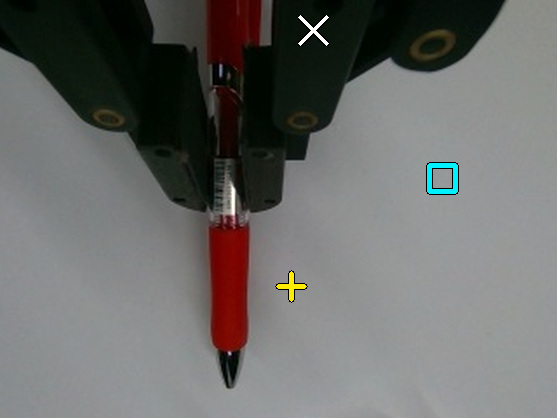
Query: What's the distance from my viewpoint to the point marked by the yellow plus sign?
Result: 13 centimetres
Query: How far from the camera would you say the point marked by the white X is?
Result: 5 centimetres
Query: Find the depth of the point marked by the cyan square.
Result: 12 centimetres
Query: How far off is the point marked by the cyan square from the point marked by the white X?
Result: 9 centimetres
